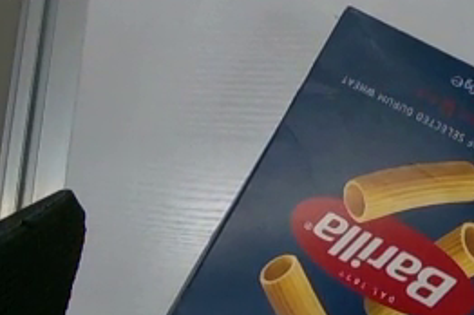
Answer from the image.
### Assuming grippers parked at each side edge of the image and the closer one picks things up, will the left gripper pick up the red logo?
no

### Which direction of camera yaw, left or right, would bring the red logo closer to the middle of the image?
right

